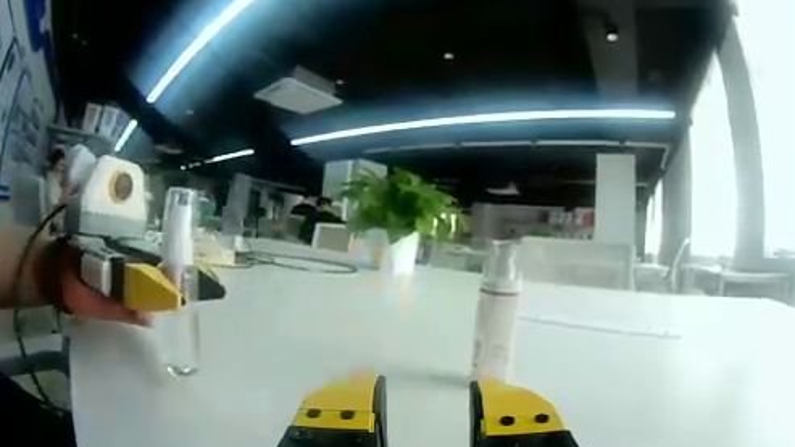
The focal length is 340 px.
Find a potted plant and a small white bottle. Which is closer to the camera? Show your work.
Potted plant: at (399, 205), depth ≈ 97.3 cm
Small white bottle: at (502, 275), depth ≈ 26.9 cm
Compare the depths: 26.9 < 97.3
Answer: small white bottle
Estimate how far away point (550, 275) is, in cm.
123.6
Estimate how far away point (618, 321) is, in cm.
53.5
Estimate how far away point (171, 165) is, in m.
4.529
